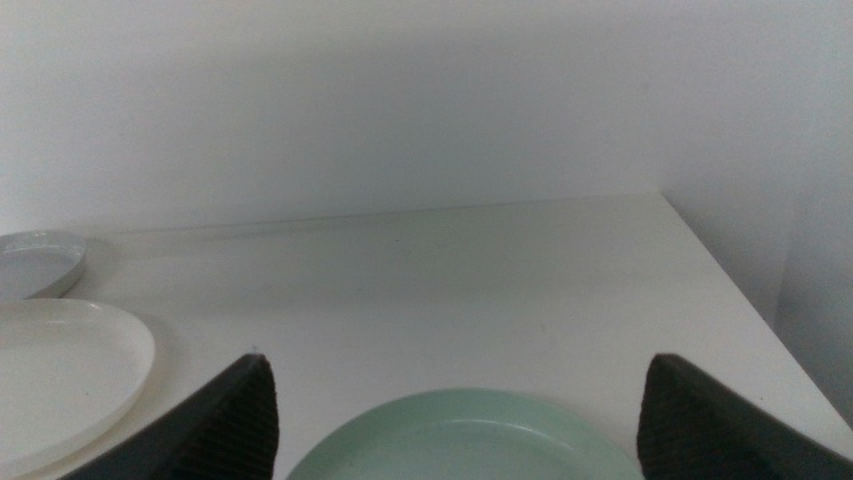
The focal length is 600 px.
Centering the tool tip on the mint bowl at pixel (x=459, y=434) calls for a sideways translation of 0.5 inches to the right.
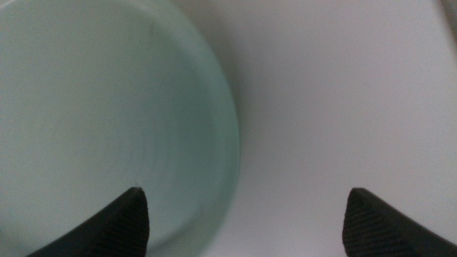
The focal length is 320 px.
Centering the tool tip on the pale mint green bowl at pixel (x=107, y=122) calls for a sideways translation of 3.0 inches to the left.
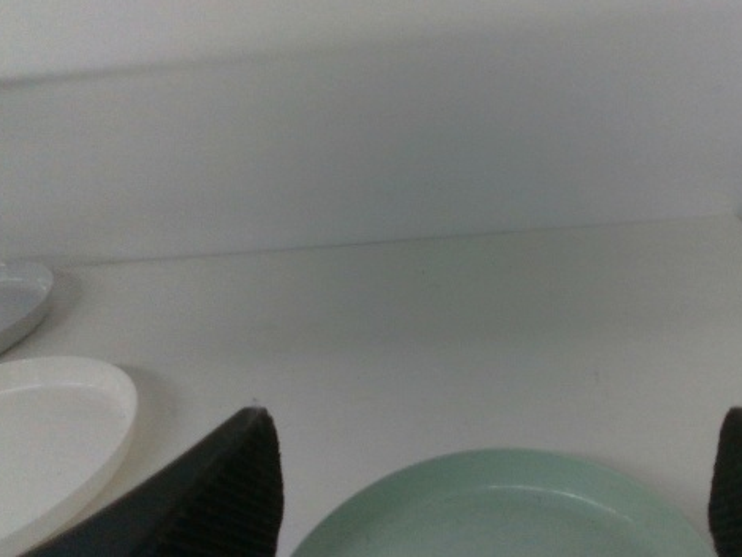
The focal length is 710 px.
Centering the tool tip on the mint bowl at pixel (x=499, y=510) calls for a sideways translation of 0.6 inches to the right.
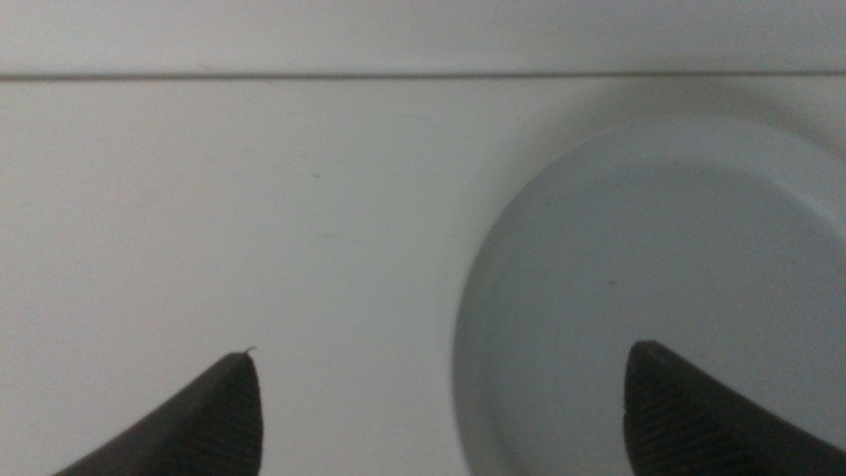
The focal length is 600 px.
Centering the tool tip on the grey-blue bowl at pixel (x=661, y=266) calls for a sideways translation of 3.5 inches to the right.
